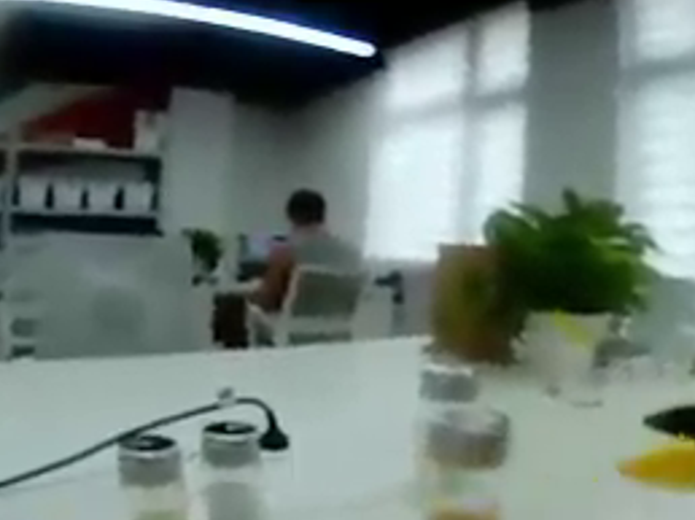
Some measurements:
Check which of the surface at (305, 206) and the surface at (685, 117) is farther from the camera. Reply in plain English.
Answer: The surface at (305, 206).
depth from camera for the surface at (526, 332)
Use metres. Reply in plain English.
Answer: 1.07 m.
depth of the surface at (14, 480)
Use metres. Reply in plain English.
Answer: That's 0.43 m.
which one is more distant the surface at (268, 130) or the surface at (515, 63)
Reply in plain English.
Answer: The surface at (268, 130), it's more distant.
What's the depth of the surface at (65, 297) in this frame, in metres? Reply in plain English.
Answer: That's 1.40 m.
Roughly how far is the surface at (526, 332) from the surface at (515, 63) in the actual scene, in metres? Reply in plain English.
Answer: Around 2.78 m, point to point.
